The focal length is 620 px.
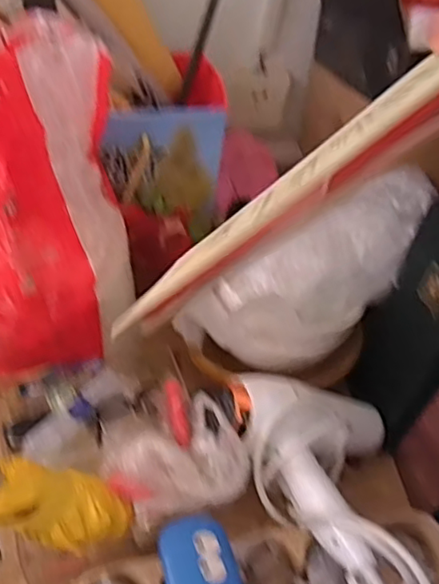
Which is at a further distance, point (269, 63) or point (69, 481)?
point (269, 63)

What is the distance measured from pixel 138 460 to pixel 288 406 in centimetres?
16.1

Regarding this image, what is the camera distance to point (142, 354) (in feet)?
2.577

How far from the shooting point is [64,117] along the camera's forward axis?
0.542 meters

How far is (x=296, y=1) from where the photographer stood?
87.7cm

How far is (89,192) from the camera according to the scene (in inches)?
23.43

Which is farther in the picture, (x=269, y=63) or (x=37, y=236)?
(x=269, y=63)

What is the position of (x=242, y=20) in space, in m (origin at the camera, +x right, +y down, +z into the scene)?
(0.029, -0.366, 0.877)

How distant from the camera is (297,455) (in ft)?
1.961

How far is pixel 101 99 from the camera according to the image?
1.819 feet

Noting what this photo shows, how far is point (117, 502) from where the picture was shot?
56.8cm

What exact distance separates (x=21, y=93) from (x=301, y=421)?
401mm

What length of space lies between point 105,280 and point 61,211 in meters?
0.087

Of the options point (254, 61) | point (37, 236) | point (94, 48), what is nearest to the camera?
point (94, 48)

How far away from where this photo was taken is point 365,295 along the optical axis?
2.277 ft

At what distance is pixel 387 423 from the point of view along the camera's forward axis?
2.356 ft

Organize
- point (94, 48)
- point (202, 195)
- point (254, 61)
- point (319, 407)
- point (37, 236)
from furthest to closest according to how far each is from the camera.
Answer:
point (254, 61)
point (202, 195)
point (319, 407)
point (37, 236)
point (94, 48)

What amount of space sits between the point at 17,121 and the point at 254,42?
0.493 meters

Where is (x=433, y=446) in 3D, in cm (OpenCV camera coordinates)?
(22.1, 16.2, 65.3)

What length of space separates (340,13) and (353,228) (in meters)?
0.307

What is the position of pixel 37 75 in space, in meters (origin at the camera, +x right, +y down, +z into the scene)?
(-0.146, -0.172, 0.498)

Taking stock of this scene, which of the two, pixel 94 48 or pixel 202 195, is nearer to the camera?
pixel 94 48

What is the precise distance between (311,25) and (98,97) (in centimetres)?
45.8
